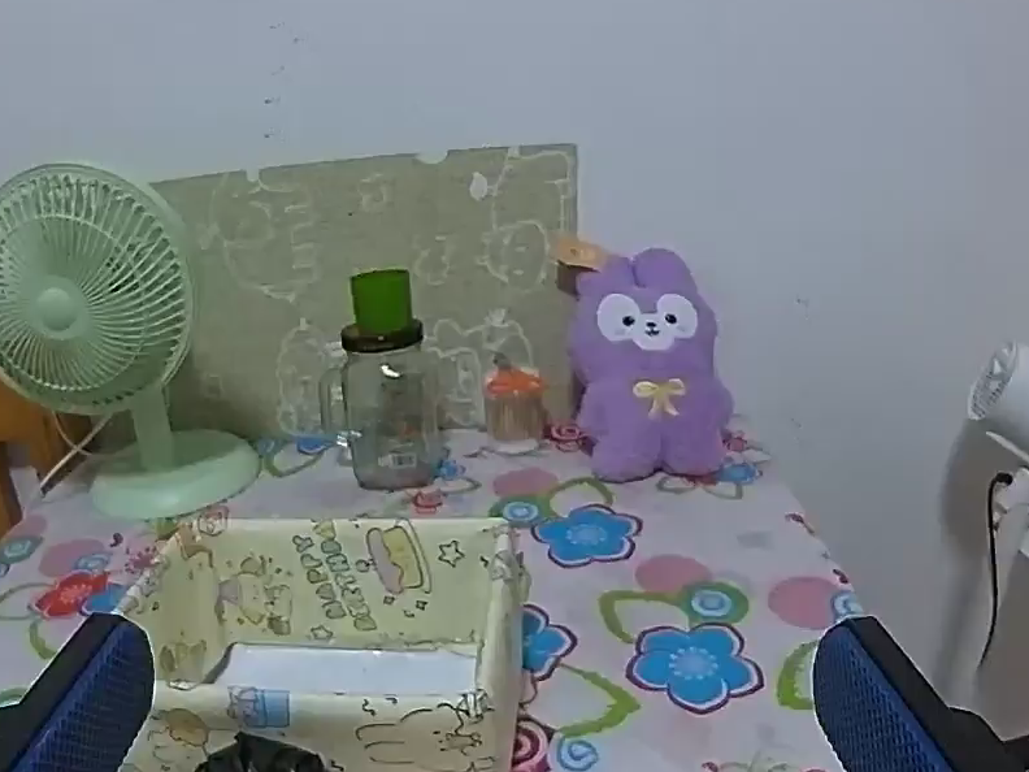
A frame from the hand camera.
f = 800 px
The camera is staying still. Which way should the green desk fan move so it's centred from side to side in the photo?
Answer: right
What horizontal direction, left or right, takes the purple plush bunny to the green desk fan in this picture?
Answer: left
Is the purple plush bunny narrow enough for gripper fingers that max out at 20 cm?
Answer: yes
